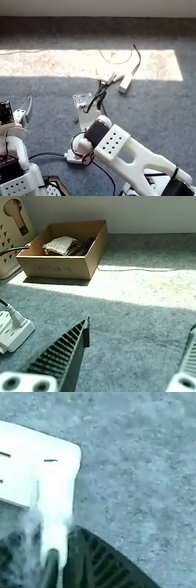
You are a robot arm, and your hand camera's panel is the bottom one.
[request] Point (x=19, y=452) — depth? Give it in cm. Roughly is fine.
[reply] 16 cm.
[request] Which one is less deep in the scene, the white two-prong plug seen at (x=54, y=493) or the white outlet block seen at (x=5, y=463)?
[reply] The white two-prong plug.
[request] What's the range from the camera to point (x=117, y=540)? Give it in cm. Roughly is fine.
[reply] 19 cm.
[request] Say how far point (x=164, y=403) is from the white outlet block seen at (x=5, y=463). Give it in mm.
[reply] 69 mm.
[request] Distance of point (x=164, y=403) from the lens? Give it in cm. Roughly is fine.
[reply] 16 cm.
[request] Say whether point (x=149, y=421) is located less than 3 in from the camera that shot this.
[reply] No.
